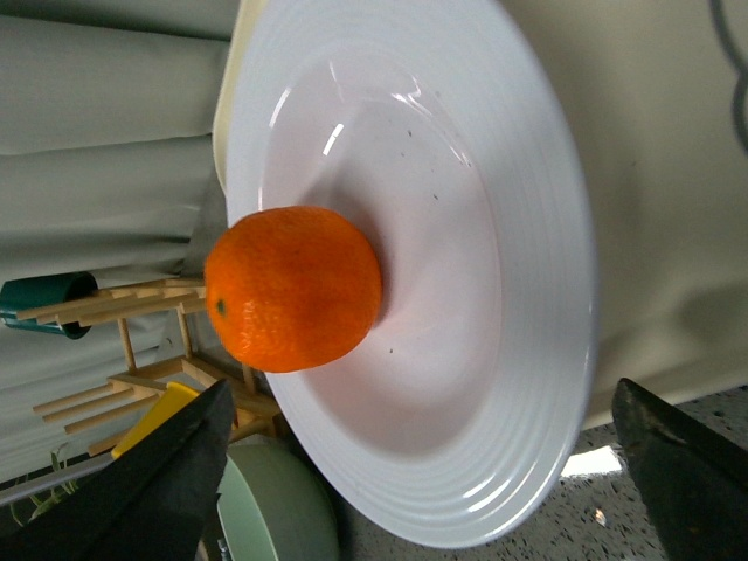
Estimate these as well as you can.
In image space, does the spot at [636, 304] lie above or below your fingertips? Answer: above
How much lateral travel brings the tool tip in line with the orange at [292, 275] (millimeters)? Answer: 40 millimeters left
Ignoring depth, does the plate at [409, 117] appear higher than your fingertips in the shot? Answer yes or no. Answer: yes
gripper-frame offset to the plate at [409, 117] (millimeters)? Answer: 5 millimeters right, 37 millimeters up, 110 millimeters forward
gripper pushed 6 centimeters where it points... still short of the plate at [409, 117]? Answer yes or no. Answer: yes
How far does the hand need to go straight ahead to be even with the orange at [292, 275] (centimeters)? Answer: 8.4 centimeters
